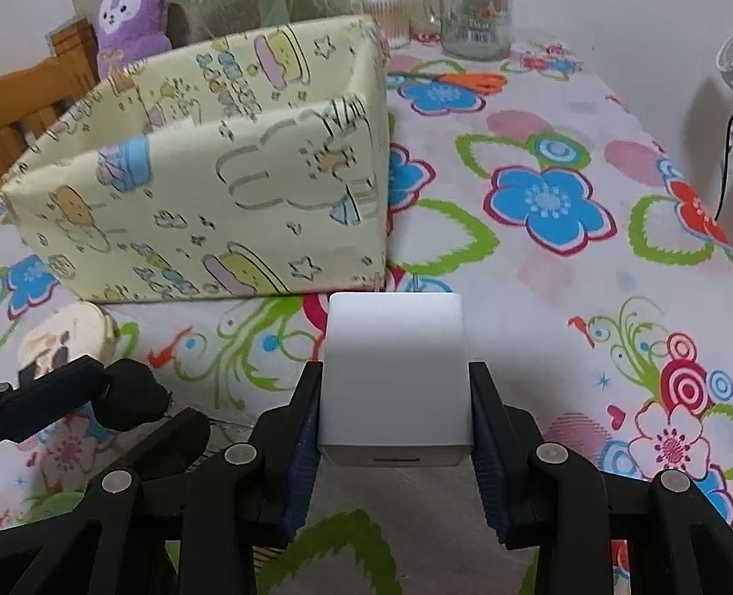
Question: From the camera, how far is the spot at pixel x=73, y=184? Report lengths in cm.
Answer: 14.3 centimeters.

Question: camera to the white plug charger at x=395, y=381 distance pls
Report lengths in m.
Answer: 0.104 meters.

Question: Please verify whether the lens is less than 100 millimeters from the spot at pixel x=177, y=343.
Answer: No.

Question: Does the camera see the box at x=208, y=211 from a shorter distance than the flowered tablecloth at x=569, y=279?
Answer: Yes.

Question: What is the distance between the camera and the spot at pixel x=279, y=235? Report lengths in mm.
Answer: 170 millimeters.

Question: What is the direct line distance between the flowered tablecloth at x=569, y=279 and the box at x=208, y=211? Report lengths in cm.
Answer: 17.0 centimeters.

